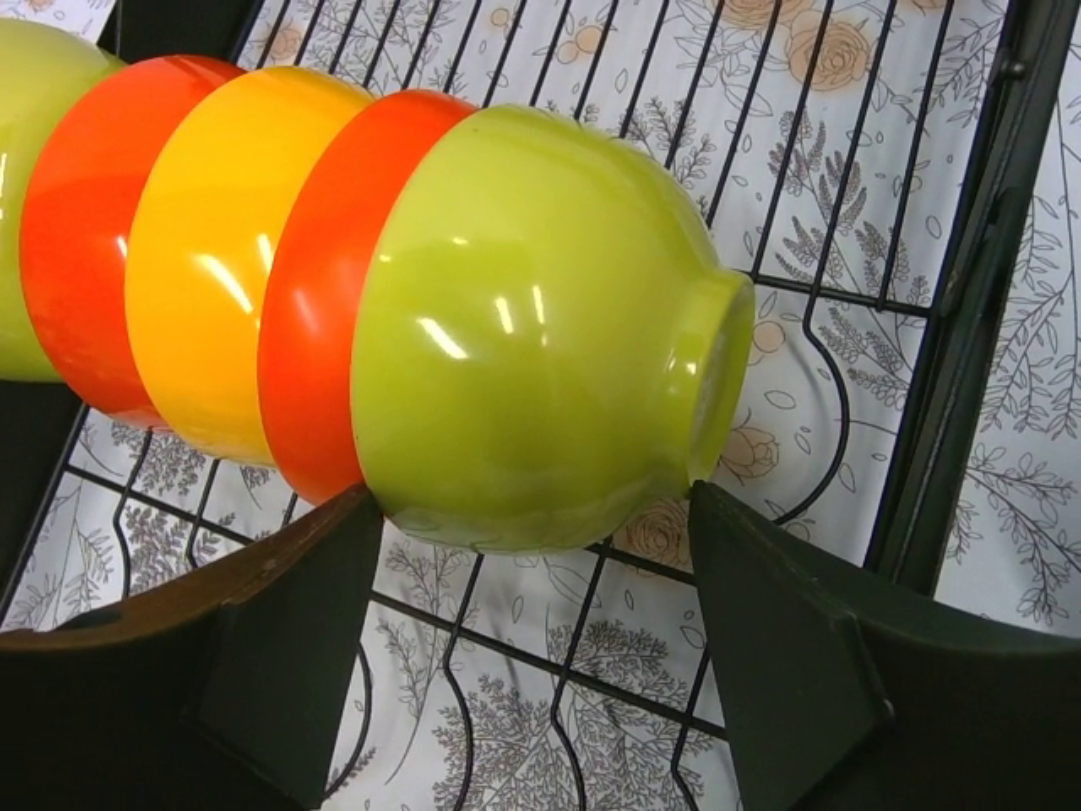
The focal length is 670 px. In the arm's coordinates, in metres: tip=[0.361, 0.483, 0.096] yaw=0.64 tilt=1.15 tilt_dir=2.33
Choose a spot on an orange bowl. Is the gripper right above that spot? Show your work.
Orange bowl: pixel (350, 190)
Spot straight below the gripper: (534, 498)
Gap right in the image: about -0.023 m
Gap up in the image: about 0.052 m
Image right, in the arm's axes = (cos(yaw), sin(yaw)) = (cos(0.64), sin(0.64)) = (0.802, 0.597)
Image up, in the arm's axes = (-sin(yaw), cos(yaw)) = (-0.597, 0.802)
Move = gap right * image right + gap up * image up = -0.023 * (0.802, 0.597) + 0.052 * (-0.597, 0.802) = (-0.049, 0.028) m
Target = tip + move = (0.361, 0.483) + (-0.049, 0.028) = (0.312, 0.511) m
Distance to move = sqrt((-0.049)^2 + 0.028^2) = 0.056 m
Lined up (within 0.02 m)? 0.056 >= 0.02, so no
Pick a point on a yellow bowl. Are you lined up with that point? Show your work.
Yellow bowl: pixel (233, 164)
Spot straight below the gripper: (534, 498)
Gap right in the image: about -0.054 m
Gap up in the image: about 0.066 m
Image right, in the arm's axes = (cos(yaw), sin(yaw)) = (cos(0.64), sin(0.64)) = (0.802, 0.597)
Image up, in the arm's axes = (-sin(yaw), cos(yaw)) = (-0.597, 0.802)
Move = gap right * image right + gap up * image up = -0.054 * (0.802, 0.597) + 0.066 * (-0.597, 0.802) = (-0.083, 0.021) m
Target = tip + move = (0.361, 0.483) + (-0.083, 0.021) = (0.278, 0.504) m
Distance to move = sqrt((-0.083)^2 + 0.021^2) = 0.086 m
Lined up (within 0.02 m)? 0.086 >= 0.02, so no
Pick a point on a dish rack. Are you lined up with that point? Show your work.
Dish rack: pixel (958, 311)
Spot straight below the gripper: (534, 498)
Gap right in the image: about 0.095 m
Gap up in the image: about 0.041 m
Image right, in the arm's axes = (cos(yaw), sin(yaw)) = (cos(0.64), sin(0.64)) = (0.802, 0.597)
Image up, in the arm's axes = (-sin(yaw), cos(yaw)) = (-0.597, 0.802)
Move = gap right * image right + gap up * image up = 0.095 * (0.802, 0.597) + 0.041 * (-0.597, 0.802) = (0.052, 0.090) m
Target = tip + move = (0.361, 0.483) + (0.052, 0.090) = (0.413, 0.573) m
Distance to move = sqrt(0.052^2 + 0.090^2) = 0.104 m
Lined up (within 0.02 m)? 0.104 >= 0.02, so no
